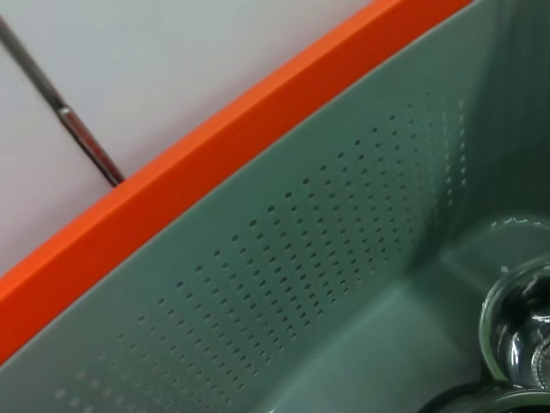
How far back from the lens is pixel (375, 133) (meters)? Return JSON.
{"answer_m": 0.239}
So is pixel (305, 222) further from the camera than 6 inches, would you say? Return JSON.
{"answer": true}
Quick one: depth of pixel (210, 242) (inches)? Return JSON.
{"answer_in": 8.5}
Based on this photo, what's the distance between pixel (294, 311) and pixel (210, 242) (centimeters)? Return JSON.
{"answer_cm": 8.9}
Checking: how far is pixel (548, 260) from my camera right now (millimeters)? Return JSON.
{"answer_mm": 235}
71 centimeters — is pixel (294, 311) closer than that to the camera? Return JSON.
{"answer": true}
